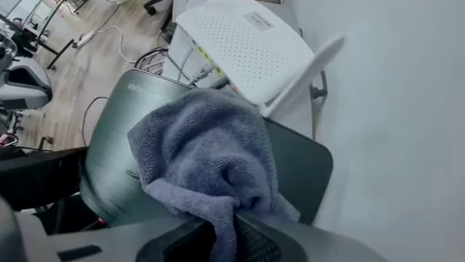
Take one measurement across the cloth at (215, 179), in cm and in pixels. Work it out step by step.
True size: about 9.4 cm
Edges: (171, 210), (270, 143)
Apparent size = sqrt((270 - 171)^2 + (210 - 143)^2) = 120 px
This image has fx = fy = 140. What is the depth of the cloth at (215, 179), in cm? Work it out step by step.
Depth = focal length * true size / apparent size = 140 * 9.4 / 120 = 11.0 cm
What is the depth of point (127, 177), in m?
0.11
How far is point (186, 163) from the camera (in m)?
0.11
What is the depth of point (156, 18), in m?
0.71
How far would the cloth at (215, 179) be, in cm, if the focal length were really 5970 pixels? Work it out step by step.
Depth = focal length * true size / apparent size = 5970 * 9.4 / 120 = 467.6 cm
